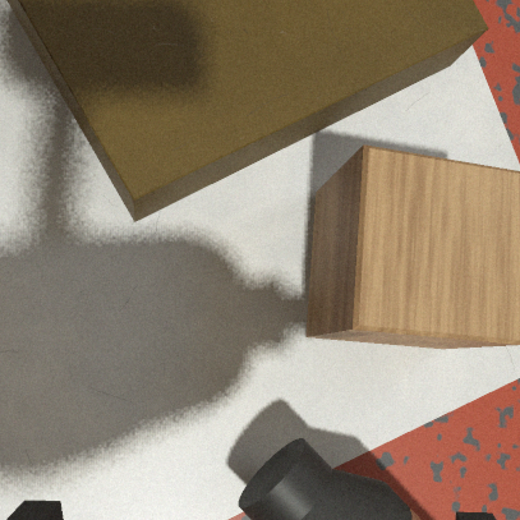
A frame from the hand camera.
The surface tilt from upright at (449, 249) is 90 deg.
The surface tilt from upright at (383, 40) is 90 deg.
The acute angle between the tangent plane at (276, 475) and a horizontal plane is 89 deg.
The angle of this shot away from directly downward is 14 deg.
